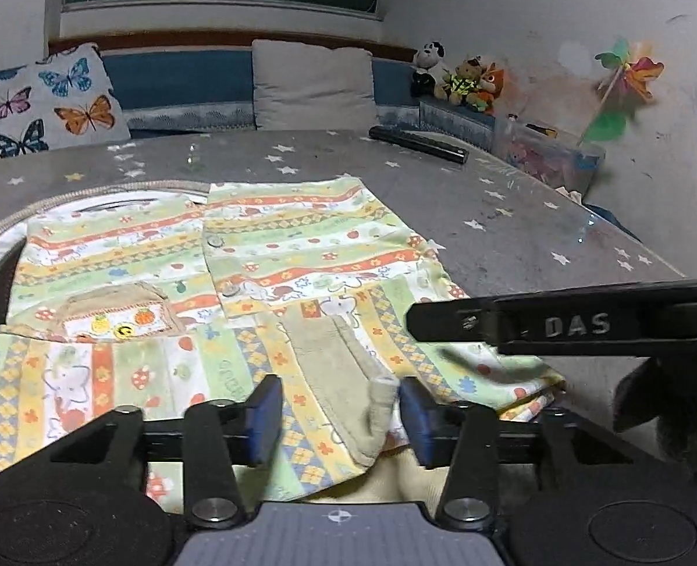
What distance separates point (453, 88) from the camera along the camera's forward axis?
1.997 meters

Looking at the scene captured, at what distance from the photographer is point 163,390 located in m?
0.178

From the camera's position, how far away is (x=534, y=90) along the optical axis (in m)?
1.710

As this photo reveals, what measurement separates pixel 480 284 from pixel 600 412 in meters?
0.142

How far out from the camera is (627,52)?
115.3 cm

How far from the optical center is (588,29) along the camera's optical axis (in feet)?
4.500

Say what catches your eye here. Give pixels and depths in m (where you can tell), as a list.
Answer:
- small pocket (117, 317): 0.235 m
- star-patterned table (512, 221): 0.460 m
- clear box (547, 157)

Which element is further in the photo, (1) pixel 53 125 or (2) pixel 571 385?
(1) pixel 53 125

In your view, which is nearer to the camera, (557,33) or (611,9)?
(611,9)

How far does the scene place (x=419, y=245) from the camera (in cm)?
34.2

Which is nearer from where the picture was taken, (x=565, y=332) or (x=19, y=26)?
(x=565, y=332)

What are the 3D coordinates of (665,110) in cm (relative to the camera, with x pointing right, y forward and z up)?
(118.0, 118.0, 63.6)

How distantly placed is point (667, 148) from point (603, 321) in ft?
5.407

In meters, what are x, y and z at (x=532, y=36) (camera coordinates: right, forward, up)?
(0.860, 1.632, 1.141)

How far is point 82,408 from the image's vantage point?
162 millimetres

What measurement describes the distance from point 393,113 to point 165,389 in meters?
2.153

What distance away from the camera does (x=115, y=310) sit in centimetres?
23.9

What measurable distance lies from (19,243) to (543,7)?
2.103 metres
